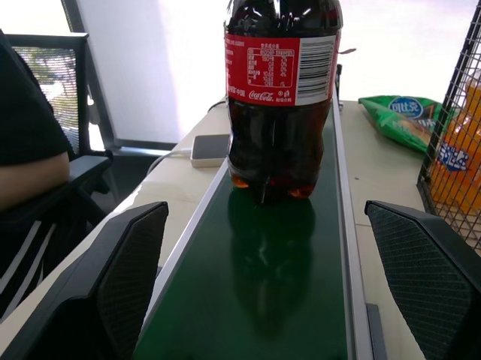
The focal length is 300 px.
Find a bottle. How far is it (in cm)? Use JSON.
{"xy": [281, 41], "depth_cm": 14.2}
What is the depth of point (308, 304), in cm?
13.1
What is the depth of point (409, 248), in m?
0.077
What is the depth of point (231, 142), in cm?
19.0
